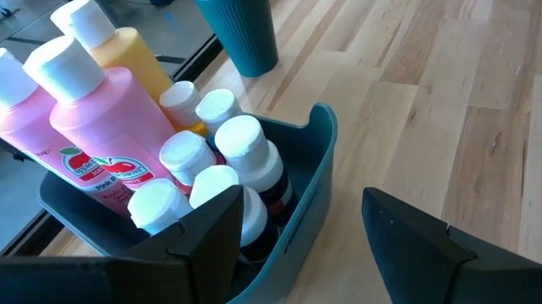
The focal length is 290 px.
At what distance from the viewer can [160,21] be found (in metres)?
2.868

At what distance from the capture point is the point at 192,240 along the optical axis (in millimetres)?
66

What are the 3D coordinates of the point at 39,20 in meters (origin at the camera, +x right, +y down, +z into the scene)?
(-2.771, -1.585, 3.528)

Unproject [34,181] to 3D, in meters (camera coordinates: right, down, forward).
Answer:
(-1.477, 0.182, 1.829)

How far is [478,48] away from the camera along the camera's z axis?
0.946 ft

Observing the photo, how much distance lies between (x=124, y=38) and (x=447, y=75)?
0.928ft

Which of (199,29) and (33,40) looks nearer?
(199,29)

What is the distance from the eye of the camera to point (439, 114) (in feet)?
0.832

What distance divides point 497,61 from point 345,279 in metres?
0.254

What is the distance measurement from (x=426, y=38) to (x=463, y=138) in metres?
0.146

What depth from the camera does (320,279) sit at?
7.80 inches

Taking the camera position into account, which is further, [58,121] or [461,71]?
[461,71]

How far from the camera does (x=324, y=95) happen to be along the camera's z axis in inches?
12.23

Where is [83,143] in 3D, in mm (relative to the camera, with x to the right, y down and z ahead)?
(-100, -5, 156)

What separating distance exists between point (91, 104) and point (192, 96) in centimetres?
6.6

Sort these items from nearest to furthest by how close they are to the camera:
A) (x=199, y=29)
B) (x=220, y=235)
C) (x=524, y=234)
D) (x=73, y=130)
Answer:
1. (x=220, y=235)
2. (x=73, y=130)
3. (x=524, y=234)
4. (x=199, y=29)

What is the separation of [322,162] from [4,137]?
0.597ft

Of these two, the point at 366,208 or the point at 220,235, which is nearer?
the point at 220,235

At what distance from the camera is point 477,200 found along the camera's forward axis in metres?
0.199

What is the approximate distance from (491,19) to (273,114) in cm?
26.0

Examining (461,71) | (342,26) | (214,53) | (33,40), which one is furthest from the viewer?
(33,40)

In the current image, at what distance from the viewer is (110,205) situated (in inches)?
8.82

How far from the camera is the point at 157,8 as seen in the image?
3104 mm
